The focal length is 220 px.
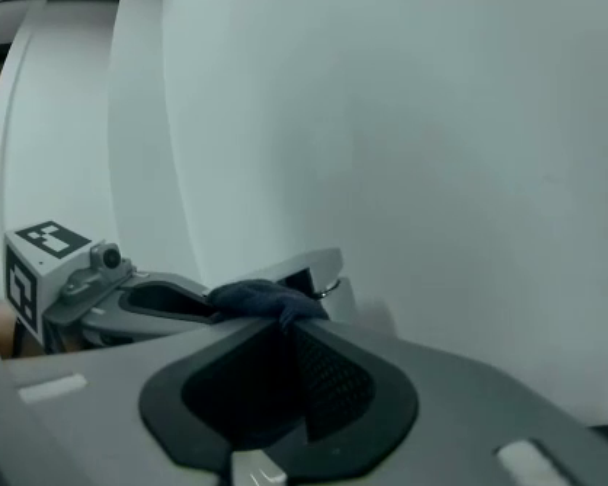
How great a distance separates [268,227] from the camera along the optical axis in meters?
0.310

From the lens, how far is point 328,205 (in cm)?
22.8

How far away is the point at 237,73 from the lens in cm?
27.5

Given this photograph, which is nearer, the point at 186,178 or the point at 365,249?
the point at 365,249

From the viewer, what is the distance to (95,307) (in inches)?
4.78

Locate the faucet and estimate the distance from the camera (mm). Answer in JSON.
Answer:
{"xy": [312, 274], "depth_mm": 145}

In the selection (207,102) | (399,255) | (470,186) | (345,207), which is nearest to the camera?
(470,186)

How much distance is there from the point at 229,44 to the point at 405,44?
0.319 m

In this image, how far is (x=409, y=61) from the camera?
129 mm

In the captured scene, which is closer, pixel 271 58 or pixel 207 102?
pixel 271 58

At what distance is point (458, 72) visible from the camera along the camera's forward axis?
0.109 meters

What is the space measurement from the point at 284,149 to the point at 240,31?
23.6 centimetres

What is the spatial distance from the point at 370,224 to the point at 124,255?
1.938ft

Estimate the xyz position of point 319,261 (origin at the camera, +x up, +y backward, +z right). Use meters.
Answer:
(-0.013, -0.151, 0.010)

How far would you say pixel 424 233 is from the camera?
0.167 meters

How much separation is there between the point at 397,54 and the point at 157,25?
3.465 ft

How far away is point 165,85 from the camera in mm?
543

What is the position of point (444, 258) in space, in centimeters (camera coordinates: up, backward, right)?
(-1.4, -16.0, 10.9)
